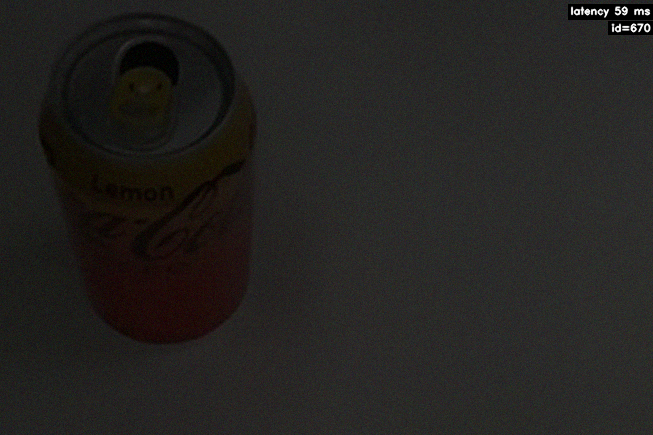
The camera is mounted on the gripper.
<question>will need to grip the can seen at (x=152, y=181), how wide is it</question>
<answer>2.3 inches</answer>
